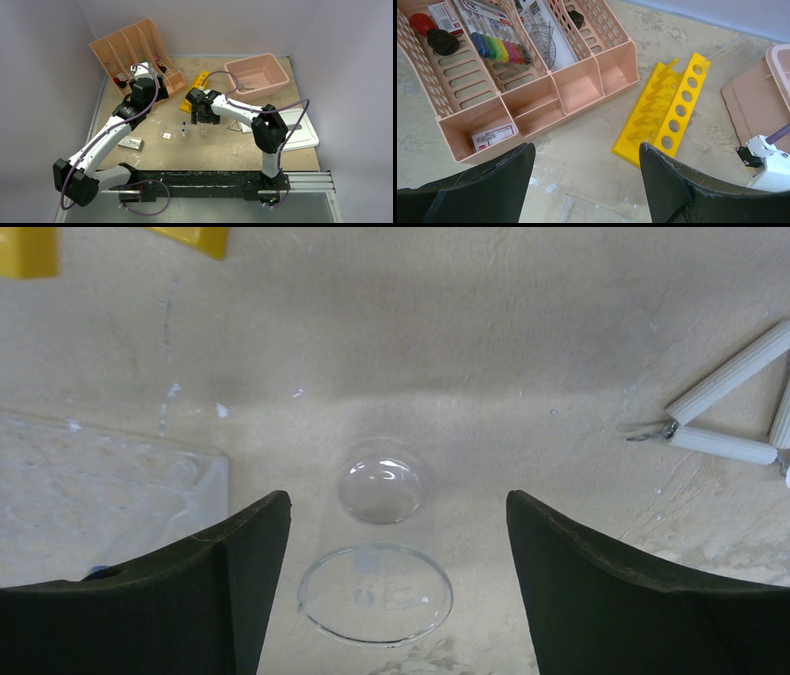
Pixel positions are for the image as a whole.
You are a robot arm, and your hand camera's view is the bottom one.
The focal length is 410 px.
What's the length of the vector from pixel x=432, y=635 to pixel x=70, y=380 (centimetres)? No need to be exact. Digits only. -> 25
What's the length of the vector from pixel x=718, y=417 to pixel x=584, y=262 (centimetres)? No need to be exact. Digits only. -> 10
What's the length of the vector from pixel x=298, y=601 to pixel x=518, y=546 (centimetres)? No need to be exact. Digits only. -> 17
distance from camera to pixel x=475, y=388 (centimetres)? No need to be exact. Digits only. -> 18
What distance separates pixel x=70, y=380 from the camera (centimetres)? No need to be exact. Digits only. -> 18
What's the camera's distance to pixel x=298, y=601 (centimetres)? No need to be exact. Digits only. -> 25
